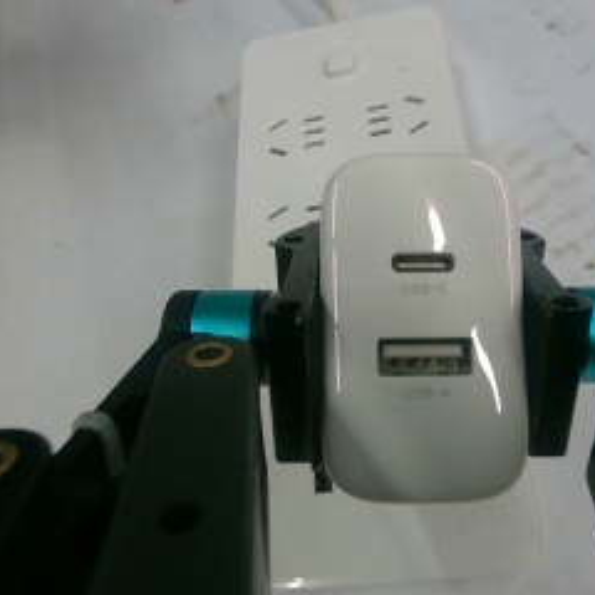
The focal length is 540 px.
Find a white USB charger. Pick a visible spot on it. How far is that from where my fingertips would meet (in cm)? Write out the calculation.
Where the fingertips would meet: pixel (404, 328), depth ≈ 11.2 cm
White USB charger: pixel (420, 335), depth ≈ 9.1 cm
Ahead = object depth - fingertip depth = 9.1 - 11.2 = -2.1 cm
Right of the fingertips ≈ 0.1 cm
Down from the fingertips ≈ 0.0 cm
Total distance = √(ahead² + right² + down²) = √((-2.1)² + 0.1² + 0.0²) = 2.1 cm
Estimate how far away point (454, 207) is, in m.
0.095
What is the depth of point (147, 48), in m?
0.294
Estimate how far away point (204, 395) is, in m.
0.068
